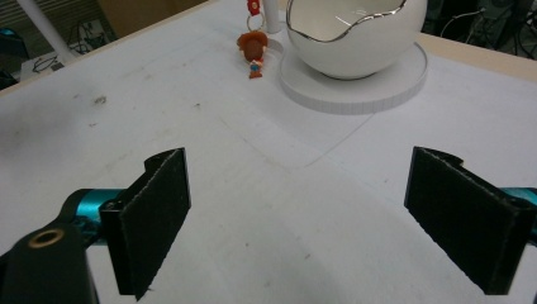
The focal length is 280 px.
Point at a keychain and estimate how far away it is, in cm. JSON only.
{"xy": [252, 41], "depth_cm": 36.7}
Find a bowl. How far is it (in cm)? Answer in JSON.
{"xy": [351, 34], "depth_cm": 23.2}
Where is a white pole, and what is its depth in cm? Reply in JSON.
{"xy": [62, 48], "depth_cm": 185.7}
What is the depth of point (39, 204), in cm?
26.4
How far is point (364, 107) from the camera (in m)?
0.27
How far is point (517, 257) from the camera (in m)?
0.07
